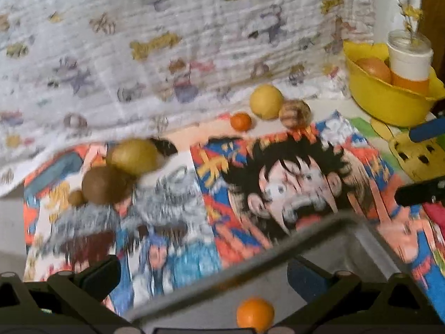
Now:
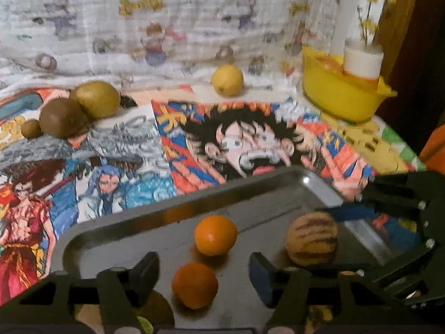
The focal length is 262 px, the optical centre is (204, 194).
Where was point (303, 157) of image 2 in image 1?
[350, 195]
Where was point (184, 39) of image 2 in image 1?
[212, 67]
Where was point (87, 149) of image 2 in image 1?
[134, 216]
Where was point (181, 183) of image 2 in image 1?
[224, 251]
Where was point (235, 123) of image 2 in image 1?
[278, 163]
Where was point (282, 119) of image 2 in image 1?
[329, 143]
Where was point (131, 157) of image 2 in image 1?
[175, 223]
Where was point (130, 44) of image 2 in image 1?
[156, 86]
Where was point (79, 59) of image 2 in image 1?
[108, 111]
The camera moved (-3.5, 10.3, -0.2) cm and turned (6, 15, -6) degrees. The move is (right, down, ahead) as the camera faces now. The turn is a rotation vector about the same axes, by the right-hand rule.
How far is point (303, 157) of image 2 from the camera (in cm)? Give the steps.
Match in image 1: (350, 195)
Lens distortion: too large to triangulate
Depth ≈ 34.9 cm
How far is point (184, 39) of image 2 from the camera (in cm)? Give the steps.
Match in image 1: (212, 67)
Lens distortion: too large to triangulate
Depth ≈ 38.7 cm
